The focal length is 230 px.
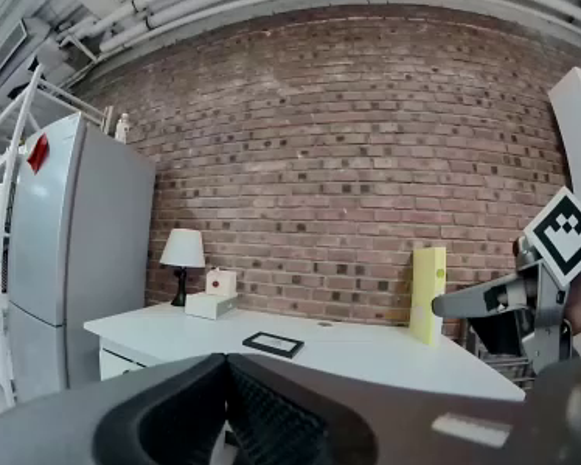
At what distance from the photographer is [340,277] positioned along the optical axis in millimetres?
1035

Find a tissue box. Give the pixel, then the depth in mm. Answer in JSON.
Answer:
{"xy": [215, 299], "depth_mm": 865}

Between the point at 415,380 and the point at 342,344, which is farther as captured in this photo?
the point at 342,344

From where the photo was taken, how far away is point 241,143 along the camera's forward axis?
1.151 m

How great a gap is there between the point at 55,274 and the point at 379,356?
110.6cm

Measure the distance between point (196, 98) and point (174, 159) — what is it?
0.402m

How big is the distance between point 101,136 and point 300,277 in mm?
1062

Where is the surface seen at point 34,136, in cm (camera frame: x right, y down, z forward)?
(-113.1, -48.4, 63.1)

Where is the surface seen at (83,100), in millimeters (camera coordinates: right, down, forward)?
(-1738, -1238, 1398)

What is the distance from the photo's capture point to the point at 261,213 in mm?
1102

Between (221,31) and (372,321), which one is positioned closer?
(372,321)

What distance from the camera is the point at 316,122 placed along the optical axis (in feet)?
3.660

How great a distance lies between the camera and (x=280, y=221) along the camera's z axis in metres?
1.089

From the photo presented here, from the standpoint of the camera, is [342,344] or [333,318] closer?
[342,344]

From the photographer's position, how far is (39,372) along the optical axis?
0.520 metres

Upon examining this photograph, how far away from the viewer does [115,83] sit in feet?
4.423

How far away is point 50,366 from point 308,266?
3.851ft

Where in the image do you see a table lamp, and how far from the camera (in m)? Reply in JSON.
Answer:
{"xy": [182, 252], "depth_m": 0.940}

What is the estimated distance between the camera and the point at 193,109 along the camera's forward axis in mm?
1213

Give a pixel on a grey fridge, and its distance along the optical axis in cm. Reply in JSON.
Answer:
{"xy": [76, 258], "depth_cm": 63.9}
